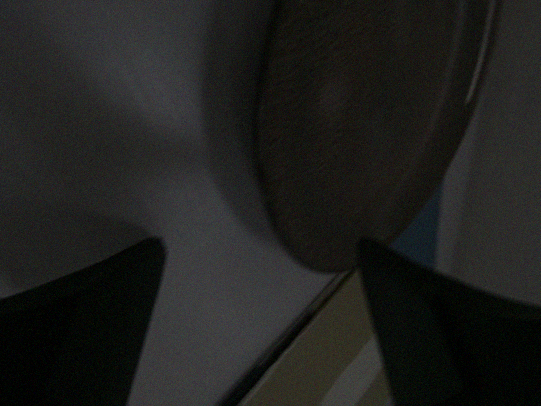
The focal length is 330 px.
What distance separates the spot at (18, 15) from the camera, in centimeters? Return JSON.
{"answer_cm": 9.2}

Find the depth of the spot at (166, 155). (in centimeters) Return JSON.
{"answer_cm": 13.7}

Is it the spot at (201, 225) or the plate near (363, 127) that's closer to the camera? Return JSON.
{"answer": "spot at (201, 225)"}

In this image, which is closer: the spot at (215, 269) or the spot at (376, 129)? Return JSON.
{"answer": "spot at (215, 269)"}

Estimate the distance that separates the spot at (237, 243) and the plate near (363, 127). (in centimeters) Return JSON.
{"answer_cm": 10.9}

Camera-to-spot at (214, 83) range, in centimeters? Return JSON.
{"answer_cm": 13.9}

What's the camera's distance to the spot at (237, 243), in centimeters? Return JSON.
{"answer_cm": 18.6}

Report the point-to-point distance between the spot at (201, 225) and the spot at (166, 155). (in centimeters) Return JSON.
{"answer_cm": 4.1}

